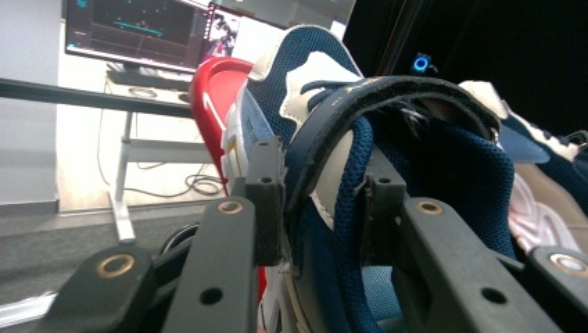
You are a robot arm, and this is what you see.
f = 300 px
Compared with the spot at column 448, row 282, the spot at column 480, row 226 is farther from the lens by 1.8 inches.
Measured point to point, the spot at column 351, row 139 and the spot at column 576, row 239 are 8.7 inches apart.
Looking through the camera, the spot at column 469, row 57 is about 52.3 inches away.
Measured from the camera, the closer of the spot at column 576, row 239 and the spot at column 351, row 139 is the spot at column 351, row 139.
